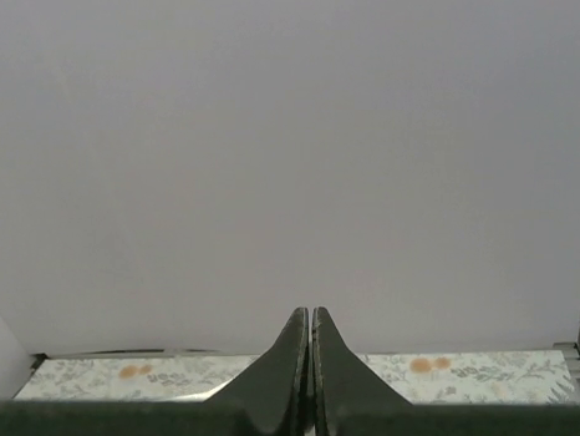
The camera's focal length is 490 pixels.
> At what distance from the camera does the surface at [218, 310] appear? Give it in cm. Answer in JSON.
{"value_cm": 99.3}
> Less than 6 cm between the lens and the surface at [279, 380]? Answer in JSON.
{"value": false}
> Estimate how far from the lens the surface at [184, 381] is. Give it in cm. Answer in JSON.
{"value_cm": 97.1}
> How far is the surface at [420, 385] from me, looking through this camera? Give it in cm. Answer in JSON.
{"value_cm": 83.9}
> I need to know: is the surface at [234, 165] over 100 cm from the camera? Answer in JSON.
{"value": false}
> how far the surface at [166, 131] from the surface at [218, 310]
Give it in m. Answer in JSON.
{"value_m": 0.377}
